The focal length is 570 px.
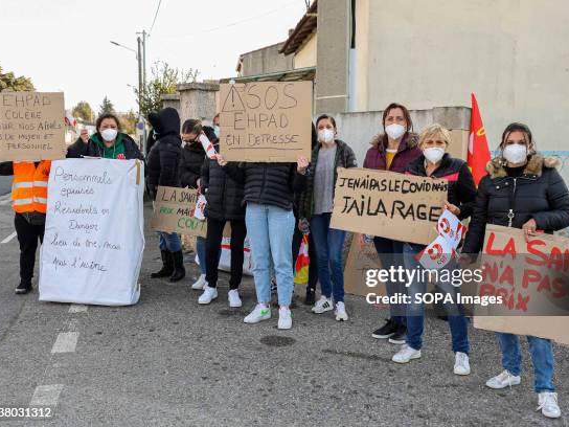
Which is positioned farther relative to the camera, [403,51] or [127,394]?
[403,51]

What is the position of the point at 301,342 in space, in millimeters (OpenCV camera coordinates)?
(139, 1035, 4561)

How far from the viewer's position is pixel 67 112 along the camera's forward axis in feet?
20.4

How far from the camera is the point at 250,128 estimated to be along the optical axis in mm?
4753

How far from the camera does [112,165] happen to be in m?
5.54

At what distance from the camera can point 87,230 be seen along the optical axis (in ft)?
18.1

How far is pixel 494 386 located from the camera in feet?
12.1

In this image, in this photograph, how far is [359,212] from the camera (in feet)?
14.6

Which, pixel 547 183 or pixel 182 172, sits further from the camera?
pixel 182 172

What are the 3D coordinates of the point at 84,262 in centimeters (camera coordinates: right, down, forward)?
(-191, 46, 547)

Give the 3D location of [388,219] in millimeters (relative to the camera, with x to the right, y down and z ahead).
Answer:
(784, 43, 4274)

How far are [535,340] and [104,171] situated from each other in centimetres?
408

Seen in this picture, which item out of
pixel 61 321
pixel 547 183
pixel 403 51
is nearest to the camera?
pixel 547 183

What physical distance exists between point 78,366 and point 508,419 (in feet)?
9.27

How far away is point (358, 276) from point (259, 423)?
3014mm

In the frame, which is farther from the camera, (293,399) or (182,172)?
(182,172)

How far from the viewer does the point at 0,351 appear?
4.29m

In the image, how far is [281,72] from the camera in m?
14.8

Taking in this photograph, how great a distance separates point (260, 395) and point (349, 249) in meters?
2.77

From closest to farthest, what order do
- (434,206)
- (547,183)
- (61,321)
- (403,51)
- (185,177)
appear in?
(547,183) → (434,206) → (61,321) → (185,177) → (403,51)

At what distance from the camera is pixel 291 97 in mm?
4707

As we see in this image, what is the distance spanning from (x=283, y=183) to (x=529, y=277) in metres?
2.16

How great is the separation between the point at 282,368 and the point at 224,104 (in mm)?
2239
